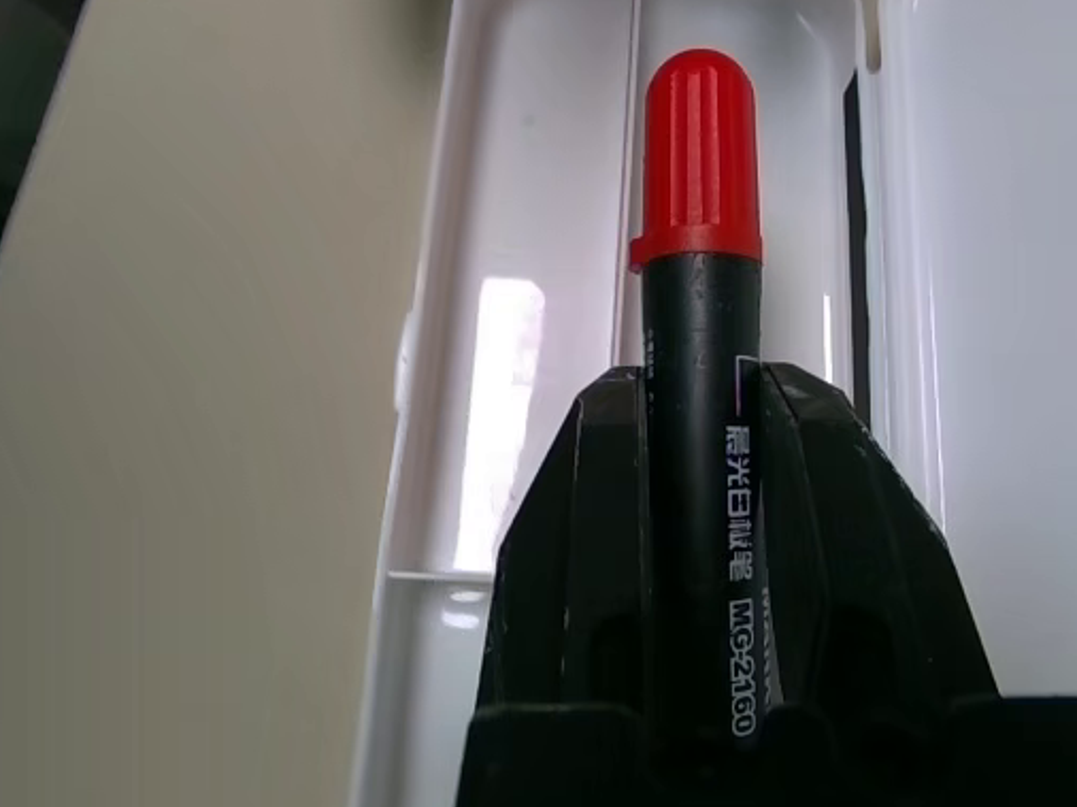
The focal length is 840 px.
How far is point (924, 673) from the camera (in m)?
0.072
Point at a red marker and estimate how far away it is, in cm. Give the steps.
Position in the image: (701, 241)
Opposite edges: (693, 50), (702, 744)
Span in the image = √((702 - 693)² + (744 - 50)²) = 694 px
Actual span ≈ 9.5 cm
Depth = focal length × actual span / span in the image = 840 × 9.5 / 694 = 11.5 cm
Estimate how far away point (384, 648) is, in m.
0.146
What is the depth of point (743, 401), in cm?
11.3
